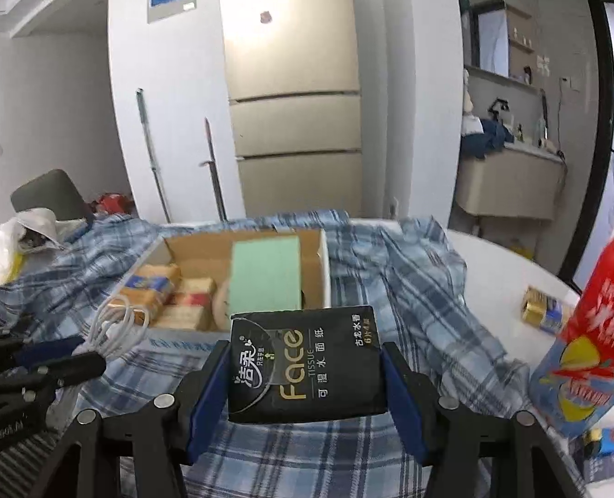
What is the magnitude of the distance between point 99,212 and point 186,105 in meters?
1.724

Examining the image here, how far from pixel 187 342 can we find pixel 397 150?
1.442 metres

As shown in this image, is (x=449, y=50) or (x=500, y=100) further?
(x=500, y=100)

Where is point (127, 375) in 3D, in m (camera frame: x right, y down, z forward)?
(-0.180, 0.123, 0.220)

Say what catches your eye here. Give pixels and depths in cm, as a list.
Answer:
- black tissue pack [304,361]: 10.2 cm

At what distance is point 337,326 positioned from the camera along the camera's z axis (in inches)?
4.41

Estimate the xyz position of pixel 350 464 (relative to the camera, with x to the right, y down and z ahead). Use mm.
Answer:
(31, 150, 154)

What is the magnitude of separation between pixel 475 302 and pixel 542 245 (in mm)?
1976

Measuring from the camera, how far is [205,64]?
1.297 metres

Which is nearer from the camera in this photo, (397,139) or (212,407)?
(212,407)

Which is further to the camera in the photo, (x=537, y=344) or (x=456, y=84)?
(x=456, y=84)

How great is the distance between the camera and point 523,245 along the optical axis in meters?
1.764

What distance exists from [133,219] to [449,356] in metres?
0.581

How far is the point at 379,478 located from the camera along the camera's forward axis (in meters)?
0.142

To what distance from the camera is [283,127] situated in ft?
3.464

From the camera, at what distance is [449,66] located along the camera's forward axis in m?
0.945

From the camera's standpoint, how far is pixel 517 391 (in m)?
0.166

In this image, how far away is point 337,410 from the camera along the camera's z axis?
91mm
